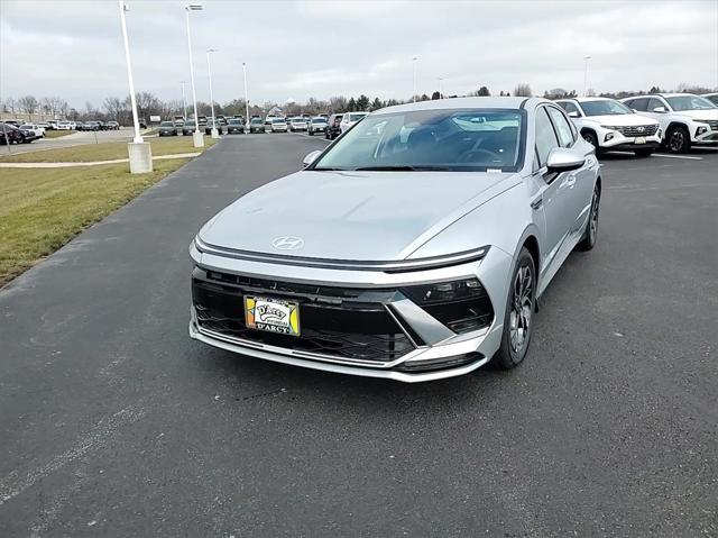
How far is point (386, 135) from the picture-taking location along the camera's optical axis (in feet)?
14.8

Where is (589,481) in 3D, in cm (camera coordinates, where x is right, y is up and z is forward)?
(96, -89, 237)

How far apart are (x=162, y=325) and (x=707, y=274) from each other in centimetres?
475

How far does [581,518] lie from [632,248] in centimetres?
472

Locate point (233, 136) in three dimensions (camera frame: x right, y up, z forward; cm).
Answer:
(-1072, 1135, 4844)

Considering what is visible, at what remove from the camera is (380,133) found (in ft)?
15.1

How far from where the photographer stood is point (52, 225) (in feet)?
26.9

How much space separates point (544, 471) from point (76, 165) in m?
22.6

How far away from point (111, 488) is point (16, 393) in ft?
4.13

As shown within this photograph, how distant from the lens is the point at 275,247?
2885 mm

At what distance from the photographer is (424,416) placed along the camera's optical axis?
9.53 feet

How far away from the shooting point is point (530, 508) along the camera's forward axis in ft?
7.27

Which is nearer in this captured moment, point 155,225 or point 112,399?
point 112,399

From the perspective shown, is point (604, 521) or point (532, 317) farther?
point (532, 317)

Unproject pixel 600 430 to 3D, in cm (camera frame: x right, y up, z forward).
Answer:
(117, -78, 273)

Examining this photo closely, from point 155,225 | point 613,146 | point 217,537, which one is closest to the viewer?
point 217,537

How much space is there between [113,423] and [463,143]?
9.51ft

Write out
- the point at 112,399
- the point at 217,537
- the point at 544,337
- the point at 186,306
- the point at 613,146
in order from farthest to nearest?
the point at 613,146 → the point at 186,306 → the point at 544,337 → the point at 112,399 → the point at 217,537

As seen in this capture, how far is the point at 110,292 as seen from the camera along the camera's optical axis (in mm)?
5109

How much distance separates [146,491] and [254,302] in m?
0.98

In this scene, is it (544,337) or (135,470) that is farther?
(544,337)

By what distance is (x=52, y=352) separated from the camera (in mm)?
3828

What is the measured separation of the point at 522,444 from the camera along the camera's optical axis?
8.66ft
